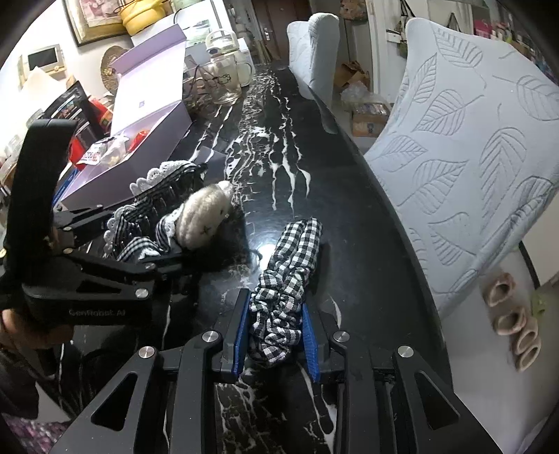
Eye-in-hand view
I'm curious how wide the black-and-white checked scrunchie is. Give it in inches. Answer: 1.0 inches
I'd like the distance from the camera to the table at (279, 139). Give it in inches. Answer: 10.0 inches
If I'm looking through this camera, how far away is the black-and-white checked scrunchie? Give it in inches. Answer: 4.6 inches
